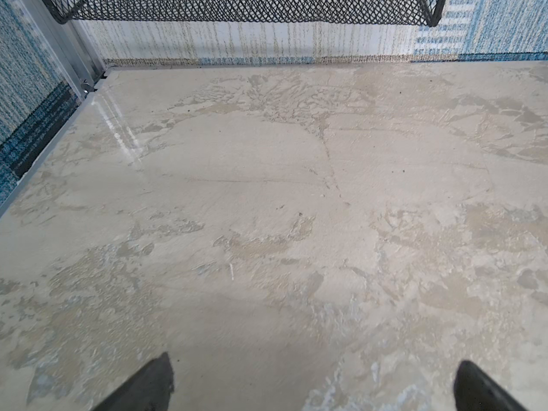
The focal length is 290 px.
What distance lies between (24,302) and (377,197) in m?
0.248

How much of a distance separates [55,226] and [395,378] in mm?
257

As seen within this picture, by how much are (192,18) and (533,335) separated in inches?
12.91

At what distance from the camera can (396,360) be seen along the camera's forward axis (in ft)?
0.501

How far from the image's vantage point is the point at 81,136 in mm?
312

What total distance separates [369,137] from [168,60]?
28.5cm

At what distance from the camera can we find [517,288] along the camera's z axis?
16.6cm

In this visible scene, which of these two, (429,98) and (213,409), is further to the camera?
(429,98)

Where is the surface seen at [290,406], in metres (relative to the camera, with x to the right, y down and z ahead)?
(0.009, 0.097, 0.148)

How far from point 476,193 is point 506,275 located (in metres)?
0.069

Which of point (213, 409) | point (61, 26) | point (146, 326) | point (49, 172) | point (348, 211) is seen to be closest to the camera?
point (213, 409)

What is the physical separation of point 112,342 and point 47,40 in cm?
37.1

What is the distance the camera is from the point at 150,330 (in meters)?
0.183

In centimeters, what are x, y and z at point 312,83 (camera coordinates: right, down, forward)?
(4.6, -13.3, 33.7)

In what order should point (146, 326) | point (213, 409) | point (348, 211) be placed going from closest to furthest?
point (213, 409) → point (146, 326) → point (348, 211)

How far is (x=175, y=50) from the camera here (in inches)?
16.00

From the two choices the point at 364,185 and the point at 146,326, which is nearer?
the point at 146,326

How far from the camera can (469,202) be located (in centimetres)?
21.1

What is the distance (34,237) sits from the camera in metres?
0.238

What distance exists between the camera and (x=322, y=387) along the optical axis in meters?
0.151

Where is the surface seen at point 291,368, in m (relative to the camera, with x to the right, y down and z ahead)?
(0.010, 0.084, 0.159)

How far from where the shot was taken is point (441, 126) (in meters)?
0.270

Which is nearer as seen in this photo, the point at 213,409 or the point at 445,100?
the point at 213,409
